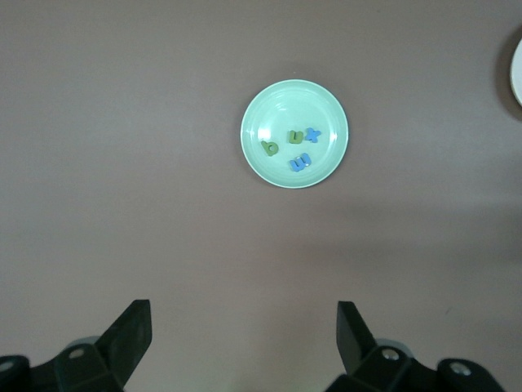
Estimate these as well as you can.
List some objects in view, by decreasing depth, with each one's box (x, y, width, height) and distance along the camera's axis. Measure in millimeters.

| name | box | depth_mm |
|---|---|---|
| blue plastic letter | [290, 153, 22, 19] | 609 |
| mint green plate | [241, 79, 107, 110] | 604 |
| blue plastic letter | [305, 127, 16, 16] | 603 |

